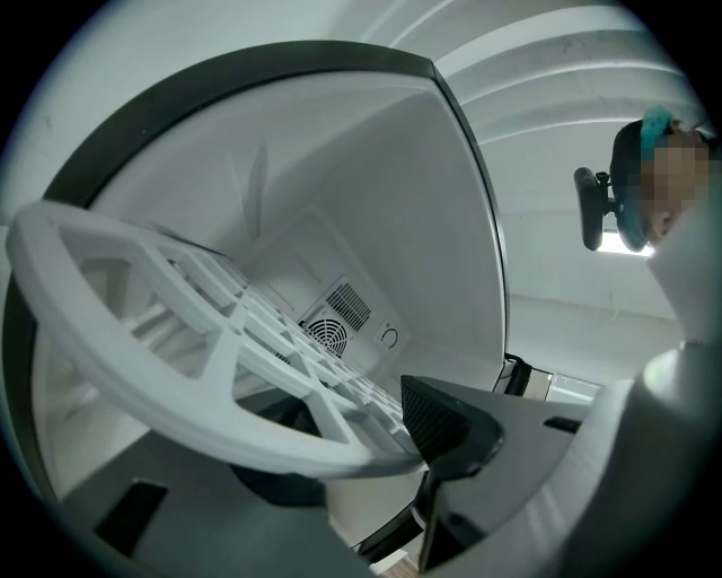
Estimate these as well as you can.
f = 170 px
### With point [448, 280] as zero, what's the depth of point [372, 251]? (Unit: inches)
approximately 2.2 inches

### Who's closer to the camera, point [397, 182] or point [472, 181]?
point [472, 181]

### Which has the larger distance to the camera, point [410, 357] or point [396, 173]?
point [410, 357]

### Not the pixel distance, the real one: how far is point [448, 280] from point [472, 263]? (Unit: inches)
approximately 1.6 inches

### From the camera, how far is point [472, 263]? (Unit: inches)
approximately 5.5 inches

